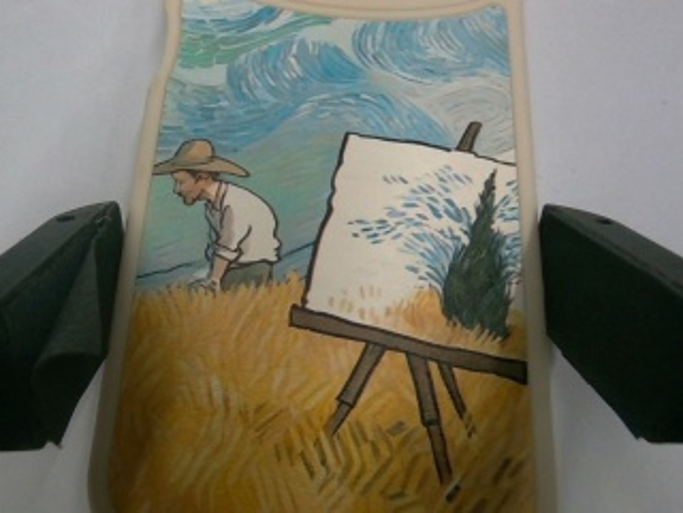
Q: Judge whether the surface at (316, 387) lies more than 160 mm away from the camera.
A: No
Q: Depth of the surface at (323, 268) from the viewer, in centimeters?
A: 8.3 cm
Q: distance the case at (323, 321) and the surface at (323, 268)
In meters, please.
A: 0.010 m
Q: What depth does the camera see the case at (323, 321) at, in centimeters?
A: 8.1 cm
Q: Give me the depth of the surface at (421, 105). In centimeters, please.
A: 9.7 cm
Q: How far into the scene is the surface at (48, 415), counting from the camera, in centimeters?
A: 6.4 cm
